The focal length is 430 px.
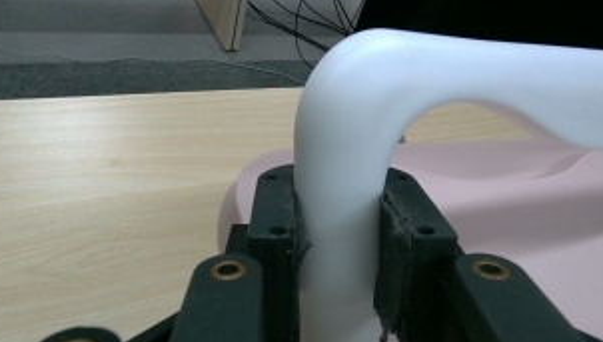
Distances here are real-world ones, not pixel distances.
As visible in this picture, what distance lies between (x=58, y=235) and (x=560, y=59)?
0.283 meters

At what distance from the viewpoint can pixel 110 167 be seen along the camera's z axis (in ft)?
1.057

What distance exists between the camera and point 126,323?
0.244 m

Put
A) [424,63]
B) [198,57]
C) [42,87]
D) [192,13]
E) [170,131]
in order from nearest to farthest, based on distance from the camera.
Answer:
[424,63], [170,131], [42,87], [198,57], [192,13]

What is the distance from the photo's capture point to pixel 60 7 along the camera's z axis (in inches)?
65.30

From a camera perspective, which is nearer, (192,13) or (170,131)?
(170,131)

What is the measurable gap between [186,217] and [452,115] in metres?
0.348

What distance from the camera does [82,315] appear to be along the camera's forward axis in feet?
0.789

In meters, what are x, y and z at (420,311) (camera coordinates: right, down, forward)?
(0.022, 0.026, 0.080)

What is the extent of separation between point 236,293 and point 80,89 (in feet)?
4.848

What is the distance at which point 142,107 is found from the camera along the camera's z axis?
380 millimetres

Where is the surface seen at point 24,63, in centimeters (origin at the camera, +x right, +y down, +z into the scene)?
(-88.4, -34.5, 136.5)

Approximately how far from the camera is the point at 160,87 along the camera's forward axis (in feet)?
4.785

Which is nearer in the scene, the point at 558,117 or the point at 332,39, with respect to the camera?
the point at 558,117

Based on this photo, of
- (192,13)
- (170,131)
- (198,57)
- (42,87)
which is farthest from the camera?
(192,13)

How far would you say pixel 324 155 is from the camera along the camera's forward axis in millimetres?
90

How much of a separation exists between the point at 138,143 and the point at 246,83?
129.9 centimetres

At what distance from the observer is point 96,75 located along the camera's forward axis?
1.418 m

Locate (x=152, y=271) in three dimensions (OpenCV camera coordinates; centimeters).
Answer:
(-9.3, 6.3, 27.1)

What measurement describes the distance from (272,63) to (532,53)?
1.723m

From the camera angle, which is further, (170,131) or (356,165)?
(170,131)

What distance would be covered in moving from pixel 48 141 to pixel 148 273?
14.1cm

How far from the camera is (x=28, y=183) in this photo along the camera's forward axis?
29.3cm
